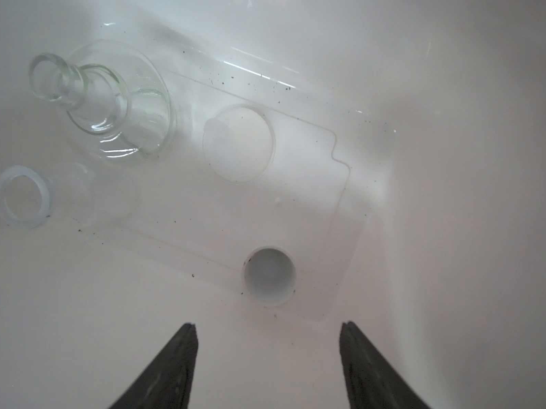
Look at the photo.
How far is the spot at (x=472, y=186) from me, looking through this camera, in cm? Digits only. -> 20.1
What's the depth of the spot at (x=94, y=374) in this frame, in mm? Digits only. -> 226
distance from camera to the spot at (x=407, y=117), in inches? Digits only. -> 7.7
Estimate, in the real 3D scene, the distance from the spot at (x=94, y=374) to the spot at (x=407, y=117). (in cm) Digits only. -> 37.4
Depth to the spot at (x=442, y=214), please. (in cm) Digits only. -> 20.3
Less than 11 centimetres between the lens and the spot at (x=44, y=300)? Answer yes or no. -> No.
